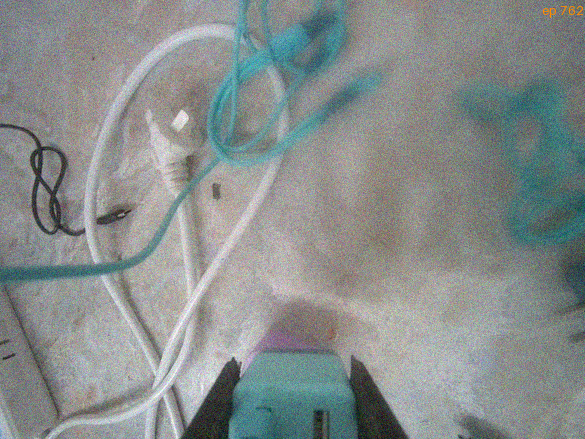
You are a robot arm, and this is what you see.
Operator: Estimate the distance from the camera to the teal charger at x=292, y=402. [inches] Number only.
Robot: 3
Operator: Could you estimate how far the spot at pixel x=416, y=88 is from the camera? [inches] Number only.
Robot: 6
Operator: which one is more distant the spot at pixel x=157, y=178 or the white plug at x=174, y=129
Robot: spot at pixel x=157, y=178
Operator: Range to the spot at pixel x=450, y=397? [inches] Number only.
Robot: 5
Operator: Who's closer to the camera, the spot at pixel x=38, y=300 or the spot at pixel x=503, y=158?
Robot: spot at pixel x=503, y=158
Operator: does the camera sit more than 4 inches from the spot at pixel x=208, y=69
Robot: yes
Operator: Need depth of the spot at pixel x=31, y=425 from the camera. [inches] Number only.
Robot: 8
